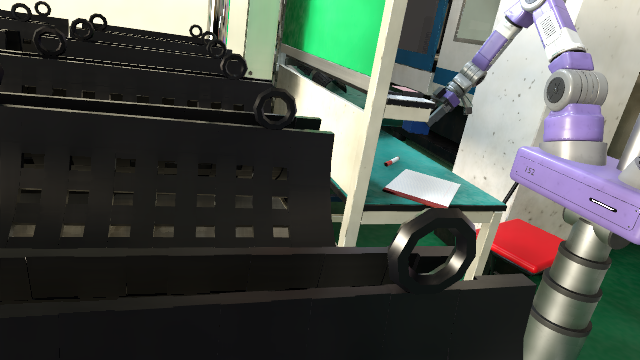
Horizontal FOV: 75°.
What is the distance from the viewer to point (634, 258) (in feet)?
10.032

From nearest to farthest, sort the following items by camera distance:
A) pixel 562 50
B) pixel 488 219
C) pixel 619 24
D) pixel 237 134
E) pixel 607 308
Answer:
1. pixel 237 134
2. pixel 562 50
3. pixel 488 219
4. pixel 619 24
5. pixel 607 308

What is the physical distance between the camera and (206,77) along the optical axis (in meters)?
0.347

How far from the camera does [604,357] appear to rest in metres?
1.938

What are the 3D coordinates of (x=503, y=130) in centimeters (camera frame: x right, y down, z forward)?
(102.2, -27.6, 234.5)

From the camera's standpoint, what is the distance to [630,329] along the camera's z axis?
2187mm

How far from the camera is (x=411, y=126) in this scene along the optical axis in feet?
4.714

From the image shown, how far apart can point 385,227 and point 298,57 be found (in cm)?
147.6

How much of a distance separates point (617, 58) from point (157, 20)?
217.1cm

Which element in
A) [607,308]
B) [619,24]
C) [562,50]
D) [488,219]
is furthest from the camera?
[607,308]

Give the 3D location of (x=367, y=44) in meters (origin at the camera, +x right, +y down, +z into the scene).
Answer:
(0.135, -0.385, 1.197)

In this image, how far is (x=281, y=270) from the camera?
0.349 feet

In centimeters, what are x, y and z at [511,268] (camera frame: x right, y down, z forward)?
(112.3, 51.9, 247.1)

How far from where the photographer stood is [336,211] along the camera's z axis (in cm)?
299.9

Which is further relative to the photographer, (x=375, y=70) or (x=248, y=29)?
(x=248, y=29)

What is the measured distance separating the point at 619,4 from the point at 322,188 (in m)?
2.423

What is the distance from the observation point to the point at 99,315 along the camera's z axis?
76 millimetres

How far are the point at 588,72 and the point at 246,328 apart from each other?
125.8 cm

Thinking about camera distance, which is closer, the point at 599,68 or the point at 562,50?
the point at 562,50

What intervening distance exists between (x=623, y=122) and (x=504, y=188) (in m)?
0.979

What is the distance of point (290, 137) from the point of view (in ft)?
0.732

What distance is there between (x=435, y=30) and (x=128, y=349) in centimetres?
470.9
